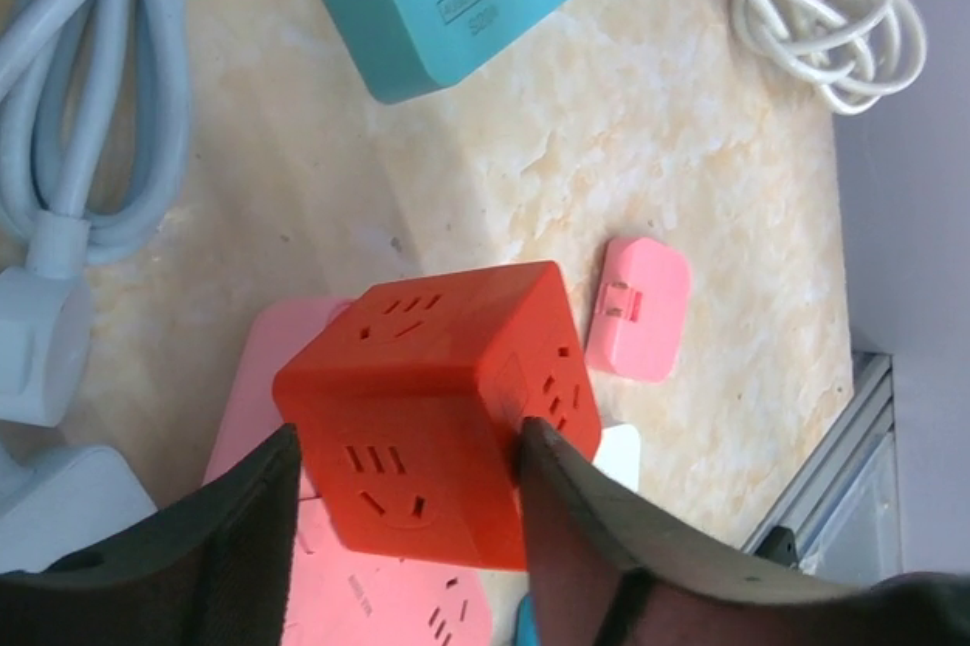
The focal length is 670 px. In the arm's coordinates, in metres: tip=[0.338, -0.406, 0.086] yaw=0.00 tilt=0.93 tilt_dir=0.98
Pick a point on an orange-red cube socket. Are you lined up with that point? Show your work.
Orange-red cube socket: at (426, 386)
Going straight down, the gripper lands at: (411, 435)
Error right in the picture ≈ -0.003 m
Error up in the picture ≈ 0.013 m
Picture right, in the arm's axes = (cos(yaw), sin(yaw)) = (cos(0.00), sin(0.00)) = (1.000, 0.000)
Picture up, in the arm's axes = (-sin(yaw), cos(yaw)) = (0.000, 1.000)
Move = error right × picture right + error up × picture up = -0.003 × (1.000, 0.000) + 0.013 × (0.000, 1.000) = (-0.003, 0.013) m
New position = tip + move = (0.338, -0.406) + (-0.003, 0.013) = (0.335, -0.393) m
Length of the move = √((-0.003)² + 0.013²) = 0.013 m
Lined up (within 0.02 m)? 0.013 < 0.02, so yes
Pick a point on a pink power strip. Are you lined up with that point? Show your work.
Pink power strip: at (363, 629)
Going straight down, the gripper lands at: (411, 435)
Error right in the picture ≈ 0.011 m (as if seen from straight overhead; perspective puts the point's pixel left of the landing spot)
Error up in the picture ≈ -0.068 m
Picture right, in the arm's axes = (cos(yaw), sin(yaw)) = (cos(0.00), sin(0.00)) = (1.000, 0.000)
Picture up, in the arm's axes = (-sin(yaw), cos(yaw)) = (0.000, 1.000)
Move = error right × picture right + error up × picture up = 0.011 × (1.000, 0.000) + (-0.068) × (0.000, 1.000) = (0.011, -0.068) m
New position = tip + move = (0.338, -0.406) + (0.011, -0.068) = (0.349, -0.474) m
Length of the move = √(0.011² + (-0.068)²) = 0.069 m
Lined up (within 0.02 m)? 0.069 ≥ 0.02, so no
